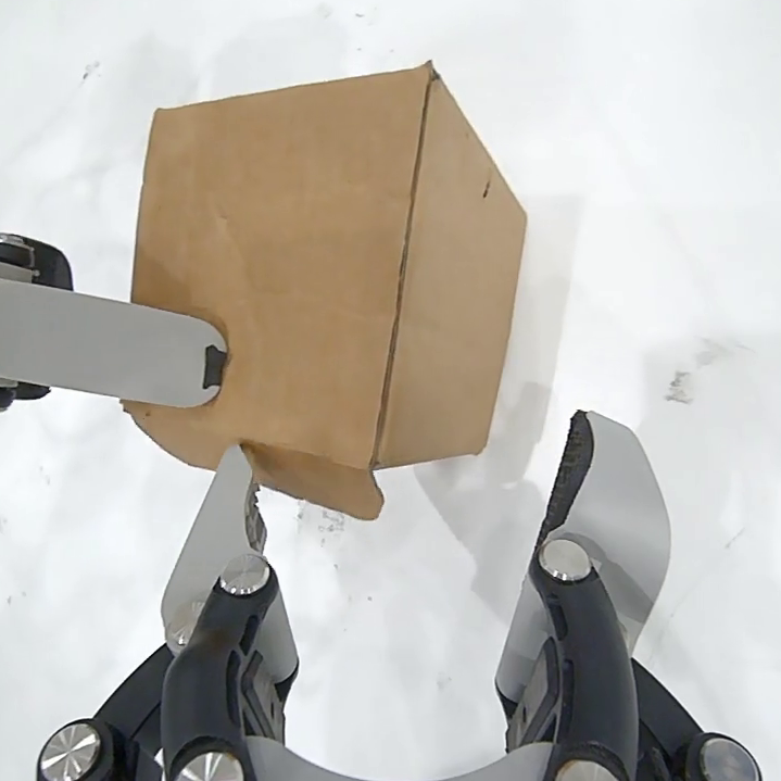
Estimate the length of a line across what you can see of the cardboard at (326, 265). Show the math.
True size ≈ 9.2 cm
Opposite edges: (303, 498), (346, 79)
Size in the image = √((346 - 303)² + (498 - 79)²) = 421 px
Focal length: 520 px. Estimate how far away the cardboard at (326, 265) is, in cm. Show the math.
Distance = focal length × true size / size in the image = 520 × 9.2 / 421 = 11.4 cm
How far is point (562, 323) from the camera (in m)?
0.16
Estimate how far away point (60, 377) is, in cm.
10.8
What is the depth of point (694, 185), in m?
0.14
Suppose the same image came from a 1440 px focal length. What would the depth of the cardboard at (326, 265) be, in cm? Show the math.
Distance = focal length × true size / size in the image = 1440 × 9.2 / 421 = 31.5 cm
